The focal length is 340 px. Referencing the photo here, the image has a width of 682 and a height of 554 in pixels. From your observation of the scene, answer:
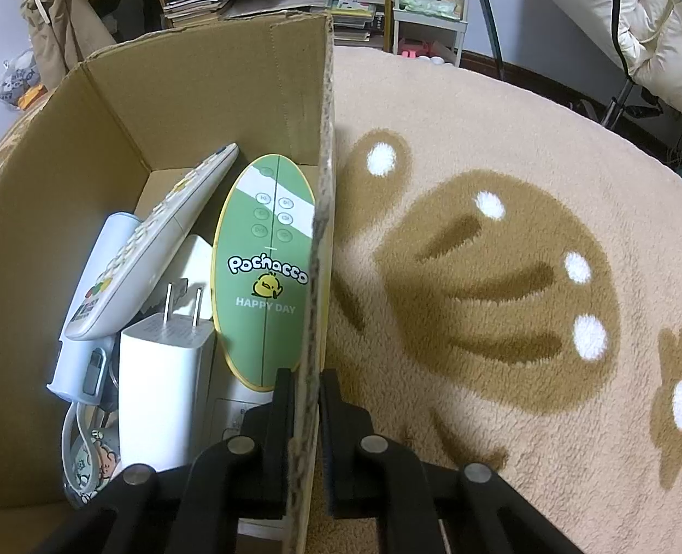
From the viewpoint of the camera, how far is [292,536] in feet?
0.194

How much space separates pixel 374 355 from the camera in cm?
16.5

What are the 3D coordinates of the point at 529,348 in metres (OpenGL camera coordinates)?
(0.106, -0.038, -0.164)

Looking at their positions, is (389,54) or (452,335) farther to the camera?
(389,54)

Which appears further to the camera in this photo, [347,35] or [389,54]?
[347,35]

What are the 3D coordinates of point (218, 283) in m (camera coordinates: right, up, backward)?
(-0.055, -0.003, -0.146)

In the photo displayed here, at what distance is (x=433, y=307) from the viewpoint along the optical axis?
0.577ft

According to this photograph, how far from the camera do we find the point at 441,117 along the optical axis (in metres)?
0.253

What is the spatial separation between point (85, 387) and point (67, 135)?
13.6cm

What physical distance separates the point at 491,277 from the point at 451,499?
0.476ft

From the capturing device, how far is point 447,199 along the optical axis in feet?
0.685

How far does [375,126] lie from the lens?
0.798 ft

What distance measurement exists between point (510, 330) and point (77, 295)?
0.238m

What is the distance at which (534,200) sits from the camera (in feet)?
0.692

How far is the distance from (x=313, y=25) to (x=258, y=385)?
0.163 meters

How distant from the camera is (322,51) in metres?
0.136

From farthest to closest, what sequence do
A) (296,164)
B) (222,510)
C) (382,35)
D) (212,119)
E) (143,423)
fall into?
1. (382,35)
2. (296,164)
3. (212,119)
4. (143,423)
5. (222,510)

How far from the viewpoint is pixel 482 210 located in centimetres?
20.5

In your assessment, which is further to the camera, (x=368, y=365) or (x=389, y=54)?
(x=389, y=54)

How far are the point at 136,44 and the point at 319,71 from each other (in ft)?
0.326

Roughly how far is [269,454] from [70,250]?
15.9cm

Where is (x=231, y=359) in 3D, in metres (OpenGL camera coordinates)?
(-0.045, -0.034, -0.131)

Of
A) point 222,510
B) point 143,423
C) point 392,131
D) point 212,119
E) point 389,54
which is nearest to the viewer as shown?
point 222,510
